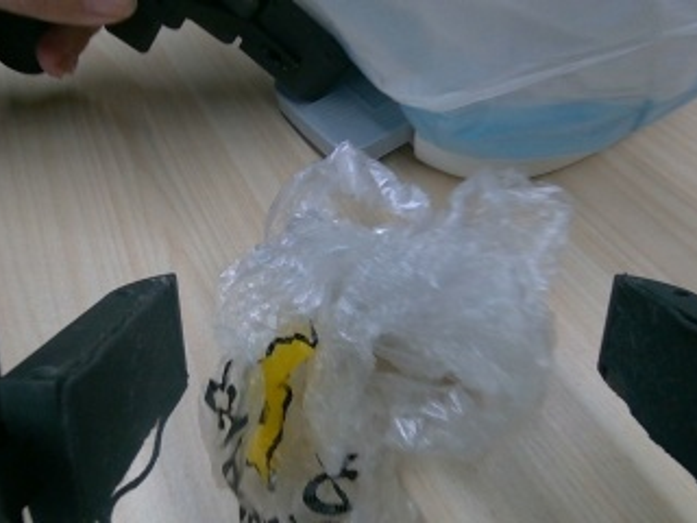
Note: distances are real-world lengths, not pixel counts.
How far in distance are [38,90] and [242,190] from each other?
0.129m

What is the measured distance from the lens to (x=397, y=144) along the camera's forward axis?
0.210m

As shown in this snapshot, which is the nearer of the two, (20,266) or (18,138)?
(20,266)

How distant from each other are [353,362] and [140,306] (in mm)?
56

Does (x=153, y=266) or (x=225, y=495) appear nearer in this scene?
(x=225, y=495)

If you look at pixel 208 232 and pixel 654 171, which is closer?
pixel 208 232

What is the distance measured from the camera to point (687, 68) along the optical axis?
0.450ft

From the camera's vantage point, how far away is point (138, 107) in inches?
9.06

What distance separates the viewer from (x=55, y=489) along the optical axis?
0.060 metres

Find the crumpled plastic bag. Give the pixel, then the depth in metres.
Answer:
[382, 351], 0.123 metres

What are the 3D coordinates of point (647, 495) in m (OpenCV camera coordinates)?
(0.088, 0.069, 0.138)

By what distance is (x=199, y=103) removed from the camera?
0.767ft

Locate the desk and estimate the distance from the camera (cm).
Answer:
[107, 208], 19.4 cm

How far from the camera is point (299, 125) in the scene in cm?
21.7

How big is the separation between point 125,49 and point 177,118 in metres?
0.070

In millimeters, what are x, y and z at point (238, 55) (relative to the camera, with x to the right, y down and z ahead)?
(-60, -112, 257)

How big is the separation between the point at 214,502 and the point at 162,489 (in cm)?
1.6

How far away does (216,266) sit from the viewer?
179 millimetres

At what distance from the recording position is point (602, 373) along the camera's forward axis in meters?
0.096
